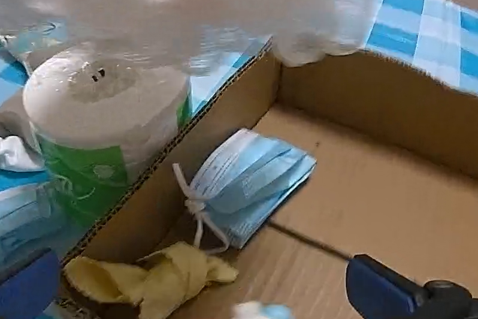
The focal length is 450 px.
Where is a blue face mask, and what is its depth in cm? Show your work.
Pixel: (251, 171)
Edges: (223, 143), (264, 221)
Size in the image = sqrt((264 - 223)^2 + (221 - 143)^2) = 88 px
True size ≈ 5.5 cm
Depth = focal length * true size / size in the image = 450 * 5.5 / 88 = 28.1 cm
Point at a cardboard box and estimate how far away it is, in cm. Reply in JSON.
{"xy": [434, 180], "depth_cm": 30.2}
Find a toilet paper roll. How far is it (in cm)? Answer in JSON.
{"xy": [101, 115], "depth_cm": 23.3}
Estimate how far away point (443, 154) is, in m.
0.307
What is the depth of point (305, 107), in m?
0.357
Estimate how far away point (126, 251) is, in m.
0.237
